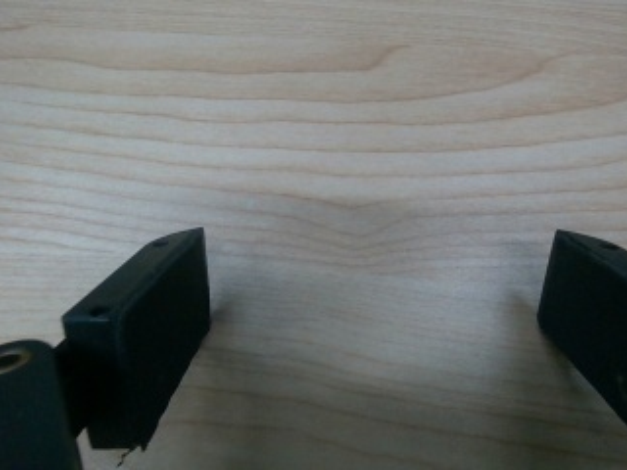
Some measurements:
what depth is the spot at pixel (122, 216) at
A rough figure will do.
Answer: 12cm
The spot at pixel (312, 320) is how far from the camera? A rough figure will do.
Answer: 10cm
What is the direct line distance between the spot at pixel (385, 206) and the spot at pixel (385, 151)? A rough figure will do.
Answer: 2cm
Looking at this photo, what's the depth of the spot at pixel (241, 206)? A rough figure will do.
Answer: 12cm
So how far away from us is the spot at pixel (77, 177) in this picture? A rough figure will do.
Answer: 12cm
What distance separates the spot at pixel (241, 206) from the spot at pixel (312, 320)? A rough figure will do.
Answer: 4cm
